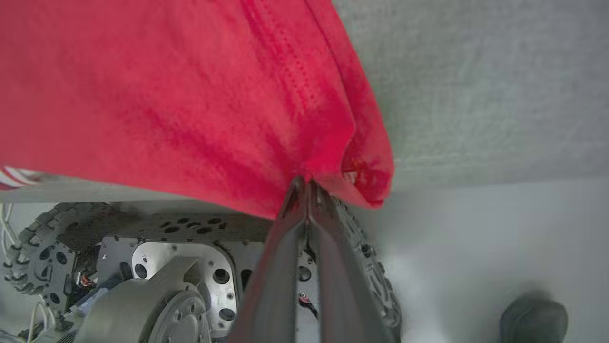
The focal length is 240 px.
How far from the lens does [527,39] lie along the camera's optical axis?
8.0 cm

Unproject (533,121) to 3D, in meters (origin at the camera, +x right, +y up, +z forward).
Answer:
(0.092, 0.019, 0.089)

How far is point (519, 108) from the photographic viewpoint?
89 mm

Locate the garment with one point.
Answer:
(190,95)

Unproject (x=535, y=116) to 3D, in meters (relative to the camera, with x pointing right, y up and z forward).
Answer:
(0.093, 0.022, 0.089)

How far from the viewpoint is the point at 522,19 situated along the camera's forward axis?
0.257 ft

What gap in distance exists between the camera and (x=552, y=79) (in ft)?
0.273

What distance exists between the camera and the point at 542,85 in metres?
0.084

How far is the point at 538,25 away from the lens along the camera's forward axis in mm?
78

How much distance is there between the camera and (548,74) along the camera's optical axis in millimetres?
83

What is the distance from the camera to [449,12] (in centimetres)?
8.1
